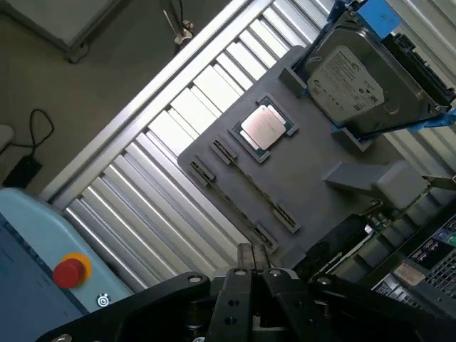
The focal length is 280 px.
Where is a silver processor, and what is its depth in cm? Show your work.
Pixel: (265, 127)
Opposite edges: (248, 142), (278, 112)
Size in pixels = √((278 − 248)² + (142 − 112)²) = 42 px
True size ≈ 4.9 cm
Depth = focal length × true size / size in pixels = 280 × 4.9 / 42 = 32.7 cm
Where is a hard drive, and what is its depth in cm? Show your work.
Pixel: (370, 79)
Opposite edges: (325, 28), (408, 123)
Size in pixels = √((408 − 325)² + (123 − 28)²) = 126 px
True size ≈ 10.3 cm
Depth = focal length × true size / size in pixels = 280 × 10.3 / 126 = 22.9 cm
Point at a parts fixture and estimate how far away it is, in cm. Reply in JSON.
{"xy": [306, 179], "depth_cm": 34.4}
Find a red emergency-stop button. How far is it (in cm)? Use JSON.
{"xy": [70, 271], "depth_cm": 30.1}
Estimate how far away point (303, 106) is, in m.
0.34
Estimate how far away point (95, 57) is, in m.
1.21
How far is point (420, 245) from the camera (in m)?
0.33
